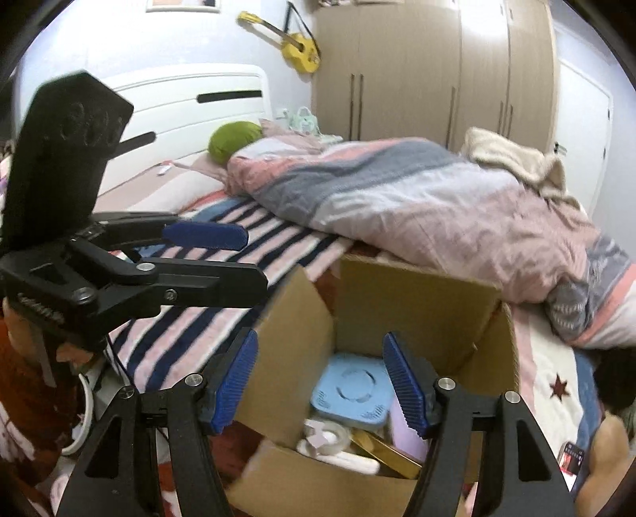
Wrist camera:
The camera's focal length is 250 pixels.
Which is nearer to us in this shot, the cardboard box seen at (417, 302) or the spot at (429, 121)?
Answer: the cardboard box seen at (417, 302)
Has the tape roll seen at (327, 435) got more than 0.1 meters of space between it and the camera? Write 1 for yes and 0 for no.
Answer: 1
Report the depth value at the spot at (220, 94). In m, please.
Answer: 1.007 meters
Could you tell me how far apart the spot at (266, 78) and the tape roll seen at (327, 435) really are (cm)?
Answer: 181.7 centimeters
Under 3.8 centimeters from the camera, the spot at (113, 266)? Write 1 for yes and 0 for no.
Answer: 0
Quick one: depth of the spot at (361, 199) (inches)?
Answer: 19.9 inches
